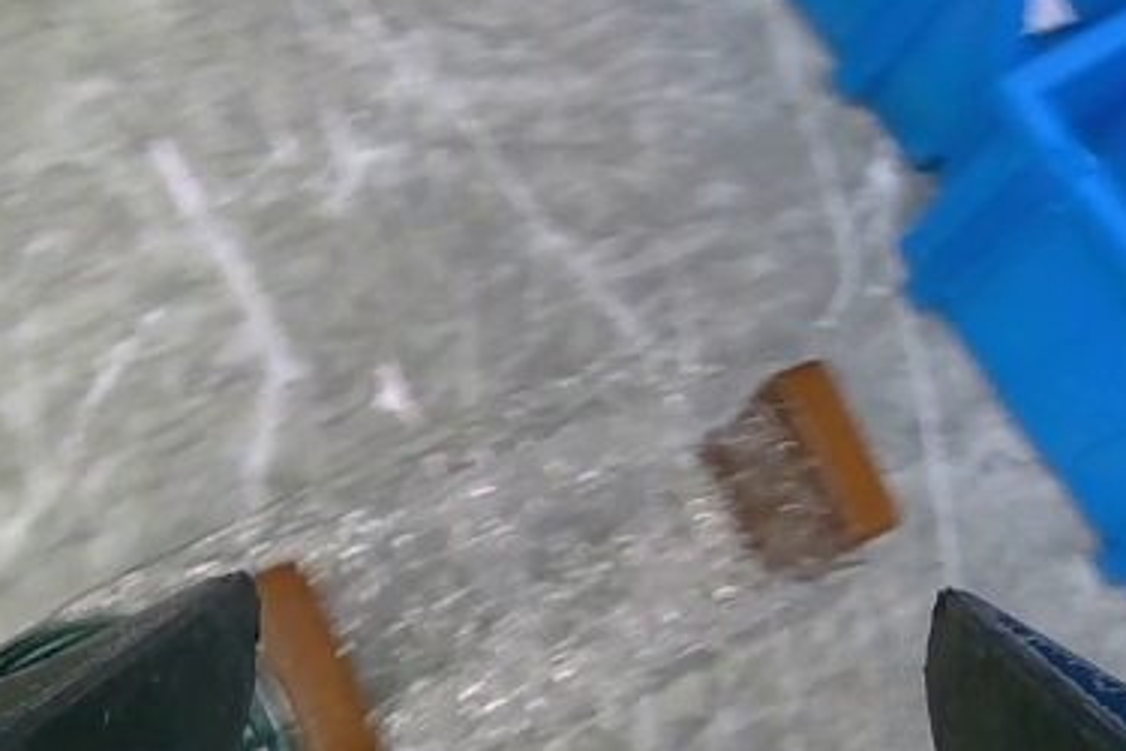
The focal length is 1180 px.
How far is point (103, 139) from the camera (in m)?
0.415
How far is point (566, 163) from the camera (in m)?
0.464
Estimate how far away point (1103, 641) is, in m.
0.468
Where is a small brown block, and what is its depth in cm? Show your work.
Position in the image: (301, 653)
Edge pixels: (280, 685), (347, 659)
Size in the image = sqrt((347 - 280)**2 + (685 - 659)**2) = 72 px
Real size ~ 1.8 cm
Distance = focal length * real size / size in the image = 1180 * 1.8 / 72 = 29.5 cm
